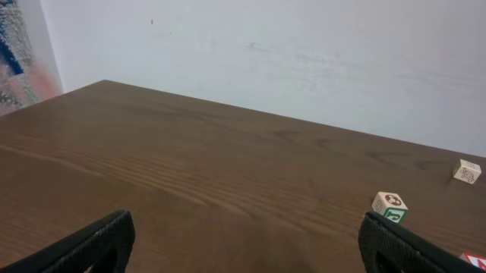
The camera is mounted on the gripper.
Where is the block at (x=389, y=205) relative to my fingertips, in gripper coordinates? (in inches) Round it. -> 8 inches to the right, 6 inches down and 7 inches forward.
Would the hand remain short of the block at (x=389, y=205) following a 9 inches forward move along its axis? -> No.
